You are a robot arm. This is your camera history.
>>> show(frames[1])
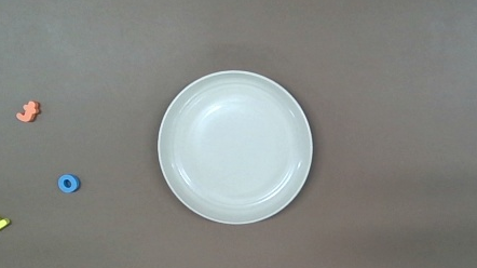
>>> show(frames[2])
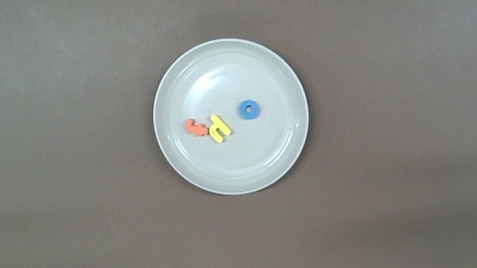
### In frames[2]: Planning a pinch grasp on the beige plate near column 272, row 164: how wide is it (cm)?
19.9 centimeters

